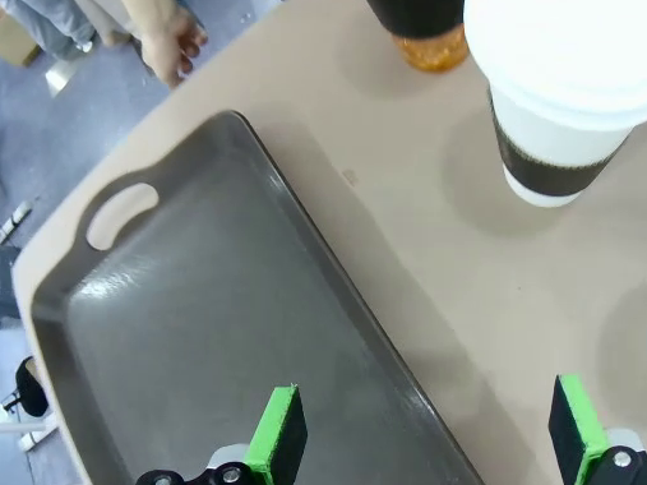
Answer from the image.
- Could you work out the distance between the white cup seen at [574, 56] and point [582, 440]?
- Around 11.5 cm, point to point.
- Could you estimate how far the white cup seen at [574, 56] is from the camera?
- 12.6 cm or so.
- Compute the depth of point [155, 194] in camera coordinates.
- About 38.1 cm from the camera.
